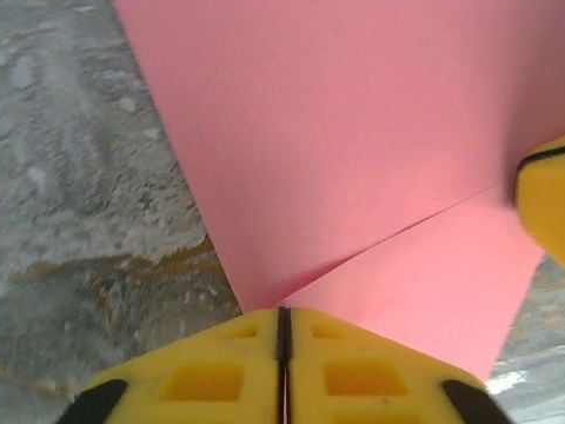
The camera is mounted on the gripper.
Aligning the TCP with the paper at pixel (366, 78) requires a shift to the right.
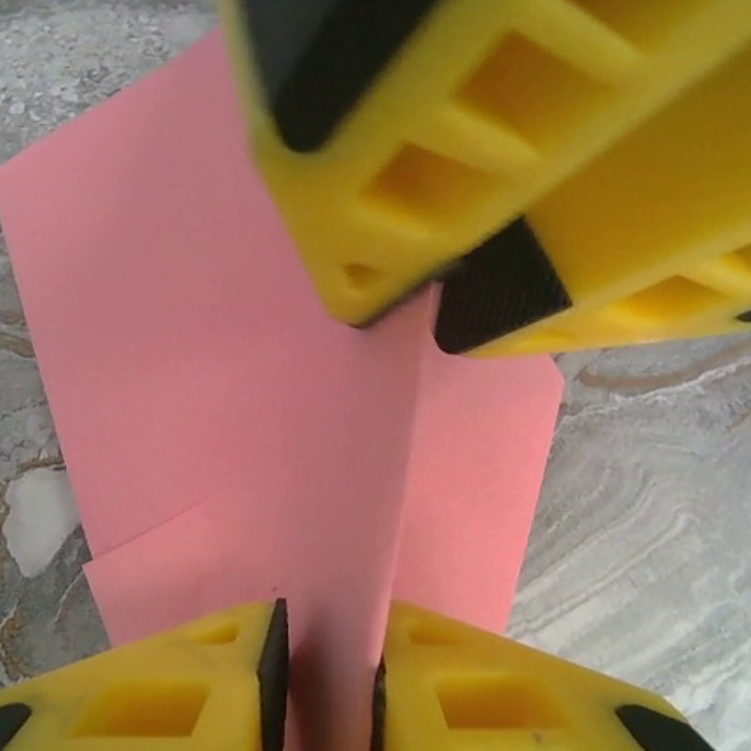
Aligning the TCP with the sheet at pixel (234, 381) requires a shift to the left.
